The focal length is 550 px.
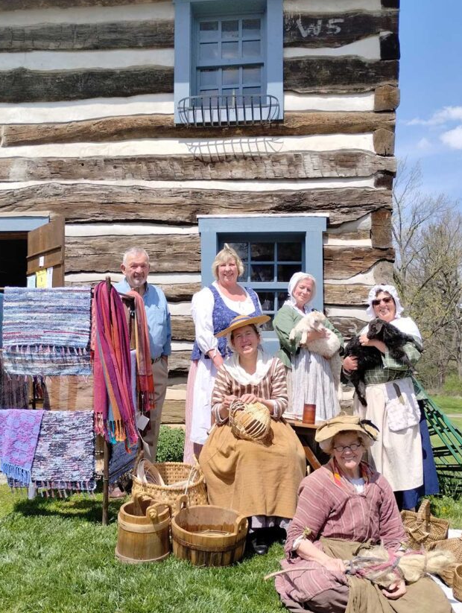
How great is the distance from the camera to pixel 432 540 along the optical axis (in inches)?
143

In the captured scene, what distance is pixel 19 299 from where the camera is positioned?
4.10 m

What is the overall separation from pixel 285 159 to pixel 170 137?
50.3 inches

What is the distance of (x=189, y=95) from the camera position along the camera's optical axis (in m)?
5.89

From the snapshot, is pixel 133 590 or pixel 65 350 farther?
pixel 65 350

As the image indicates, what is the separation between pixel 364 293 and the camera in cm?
570

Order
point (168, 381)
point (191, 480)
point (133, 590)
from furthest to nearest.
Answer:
point (168, 381) > point (191, 480) > point (133, 590)

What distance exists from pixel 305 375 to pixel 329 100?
3124 mm

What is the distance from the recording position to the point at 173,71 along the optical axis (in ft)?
19.7

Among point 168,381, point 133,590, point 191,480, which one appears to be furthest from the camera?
point 168,381

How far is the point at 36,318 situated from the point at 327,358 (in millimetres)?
2275

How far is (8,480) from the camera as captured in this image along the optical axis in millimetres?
4113

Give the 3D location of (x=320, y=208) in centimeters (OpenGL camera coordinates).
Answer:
(93, 102, -580)

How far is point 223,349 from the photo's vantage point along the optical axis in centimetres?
448

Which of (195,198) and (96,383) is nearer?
(96,383)

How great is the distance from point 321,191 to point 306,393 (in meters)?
2.42

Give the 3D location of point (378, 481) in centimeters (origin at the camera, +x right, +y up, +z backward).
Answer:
(80, -96, -301)

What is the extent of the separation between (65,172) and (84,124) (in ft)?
1.85

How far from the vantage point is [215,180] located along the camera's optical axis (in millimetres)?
5920

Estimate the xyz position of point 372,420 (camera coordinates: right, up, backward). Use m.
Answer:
(1.05, -0.85, -4.10)

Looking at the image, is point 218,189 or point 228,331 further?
point 218,189

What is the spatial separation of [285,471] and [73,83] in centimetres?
486

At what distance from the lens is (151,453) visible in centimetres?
493
